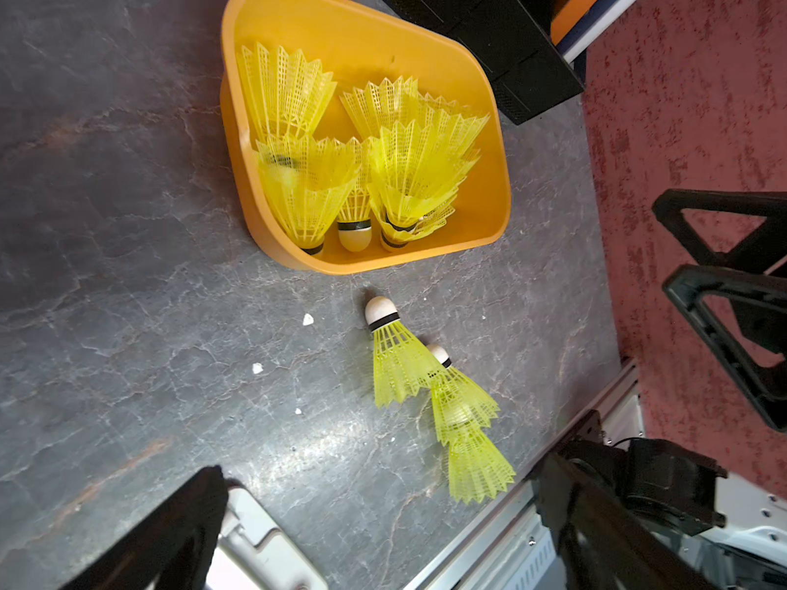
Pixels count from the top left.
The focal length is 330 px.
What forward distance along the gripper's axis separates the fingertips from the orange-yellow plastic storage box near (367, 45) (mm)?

242 millimeters

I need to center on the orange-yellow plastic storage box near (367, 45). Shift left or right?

left

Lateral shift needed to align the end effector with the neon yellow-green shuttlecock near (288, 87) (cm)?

left by 5.9 centimeters

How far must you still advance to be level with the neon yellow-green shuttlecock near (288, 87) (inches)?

6.9 inches

